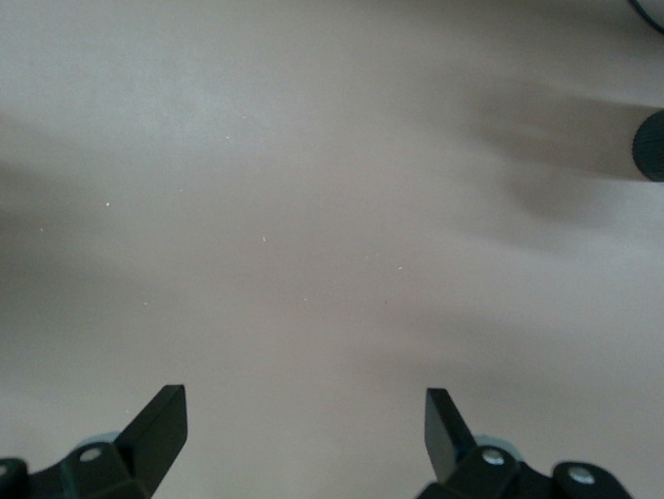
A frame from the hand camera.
### Is the separation between the point at (20,315) and the camera under 800 millimetres? Write 1 for yes and 0 for no.
1

### What distance is there between the point at (222,464) and the point at (52,50)?
My estimate is 625 millimetres.

### Which one is more distant from the lens: the point at (222,464) or the point at (278,29)?
The point at (222,464) is deeper.

### What's the camera's distance to the point at (257,474)?
I'd say 613 millimetres.

### Estimate the camera's range to the point at (655,269).
Maybe 555 millimetres.

### Need depth of the point at (410,435) from the camera.
Roughly 598 millimetres from the viewpoint.

